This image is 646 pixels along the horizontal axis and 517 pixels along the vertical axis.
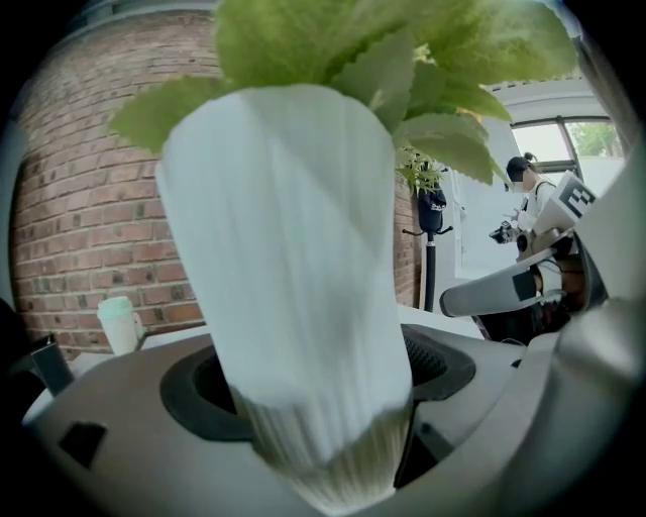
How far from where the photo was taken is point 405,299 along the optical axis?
1.028 meters

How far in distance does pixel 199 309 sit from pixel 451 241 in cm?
133.0

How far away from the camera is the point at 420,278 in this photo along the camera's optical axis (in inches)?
45.39

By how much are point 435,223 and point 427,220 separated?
0.047 meters

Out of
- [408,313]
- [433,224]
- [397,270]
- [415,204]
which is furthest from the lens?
[415,204]

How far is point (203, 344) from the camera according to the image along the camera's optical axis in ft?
0.769

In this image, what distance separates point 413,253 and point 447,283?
13.03 inches

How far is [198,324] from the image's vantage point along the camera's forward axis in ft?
1.156

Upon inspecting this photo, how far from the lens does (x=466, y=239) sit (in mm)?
1343

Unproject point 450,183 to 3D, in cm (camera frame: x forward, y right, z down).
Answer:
(78.8, 83.6, -49.1)

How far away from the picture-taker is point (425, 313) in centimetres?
50.4

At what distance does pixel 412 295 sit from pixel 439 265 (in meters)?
0.320

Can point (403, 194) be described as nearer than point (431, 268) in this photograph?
No

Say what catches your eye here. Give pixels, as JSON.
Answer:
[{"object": "white ribbed vase", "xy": [292, 284]}]

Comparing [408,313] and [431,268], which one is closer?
[408,313]

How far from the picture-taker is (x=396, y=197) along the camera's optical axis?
0.931 m

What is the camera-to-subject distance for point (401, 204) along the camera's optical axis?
969mm

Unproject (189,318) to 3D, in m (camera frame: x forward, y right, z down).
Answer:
(0.343, -0.401, 0.183)
